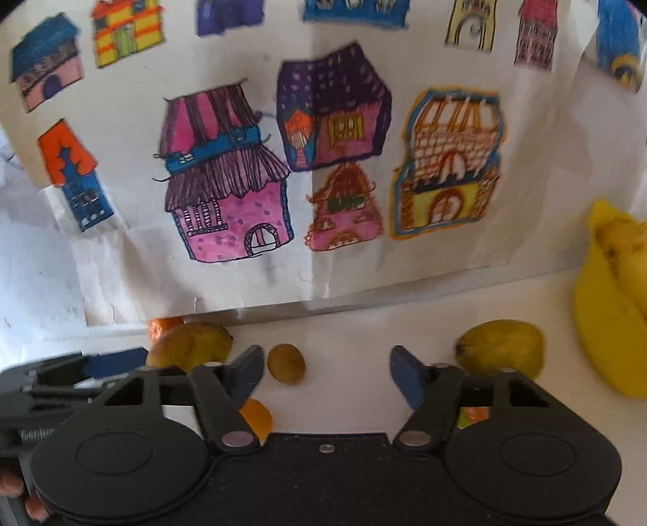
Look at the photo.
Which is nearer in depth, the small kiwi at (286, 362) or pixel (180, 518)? pixel (180, 518)
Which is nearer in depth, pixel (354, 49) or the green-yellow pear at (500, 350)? pixel (354, 49)
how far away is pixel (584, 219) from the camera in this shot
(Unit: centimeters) 22
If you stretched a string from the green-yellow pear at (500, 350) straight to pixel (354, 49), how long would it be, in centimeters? 20
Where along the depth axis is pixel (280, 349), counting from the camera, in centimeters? 21
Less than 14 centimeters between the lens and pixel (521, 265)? nope
